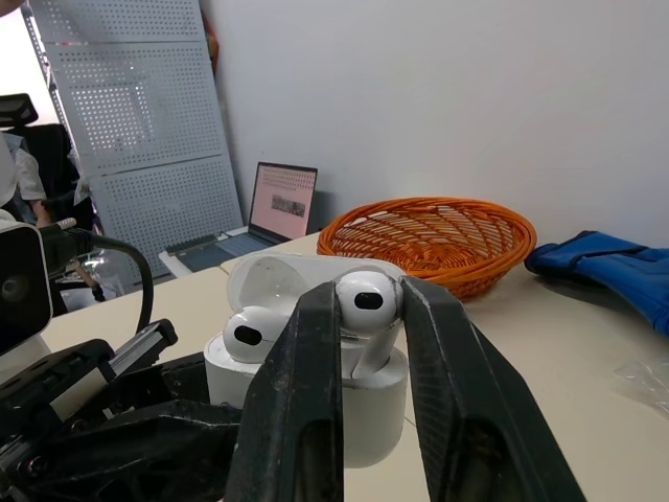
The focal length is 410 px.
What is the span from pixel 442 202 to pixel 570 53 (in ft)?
0.868

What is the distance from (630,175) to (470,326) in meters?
0.573

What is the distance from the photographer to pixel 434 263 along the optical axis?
1.988ft

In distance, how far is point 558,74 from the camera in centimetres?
54.8

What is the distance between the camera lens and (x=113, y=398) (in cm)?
14.8

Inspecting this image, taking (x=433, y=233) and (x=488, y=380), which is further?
(x=433, y=233)

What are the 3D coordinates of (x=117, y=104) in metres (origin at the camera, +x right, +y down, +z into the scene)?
(-0.695, -0.470, 1.280)

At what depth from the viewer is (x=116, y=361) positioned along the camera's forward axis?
15.7 centimetres

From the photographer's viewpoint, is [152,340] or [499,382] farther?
[152,340]

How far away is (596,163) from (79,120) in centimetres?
137.1

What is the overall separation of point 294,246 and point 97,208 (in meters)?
0.925

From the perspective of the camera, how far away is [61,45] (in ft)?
3.827

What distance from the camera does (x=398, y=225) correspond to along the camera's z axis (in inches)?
27.24

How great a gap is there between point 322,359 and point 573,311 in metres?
0.535

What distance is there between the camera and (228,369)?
11.6cm

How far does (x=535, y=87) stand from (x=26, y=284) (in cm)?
63.8

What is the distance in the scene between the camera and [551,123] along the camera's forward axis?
0.573m

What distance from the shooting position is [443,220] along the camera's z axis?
0.672 metres

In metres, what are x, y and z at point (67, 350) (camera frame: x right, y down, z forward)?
(-0.095, 0.035, 0.142)

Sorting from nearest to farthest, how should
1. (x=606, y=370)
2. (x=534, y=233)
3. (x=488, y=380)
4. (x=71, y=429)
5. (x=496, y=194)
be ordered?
(x=488, y=380)
(x=71, y=429)
(x=606, y=370)
(x=534, y=233)
(x=496, y=194)

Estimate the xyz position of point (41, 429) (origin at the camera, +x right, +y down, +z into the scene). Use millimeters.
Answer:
(-87, 52, 119)

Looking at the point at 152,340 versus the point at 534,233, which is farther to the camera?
the point at 534,233

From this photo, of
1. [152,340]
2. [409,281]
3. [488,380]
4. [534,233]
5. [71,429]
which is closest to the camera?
[488,380]
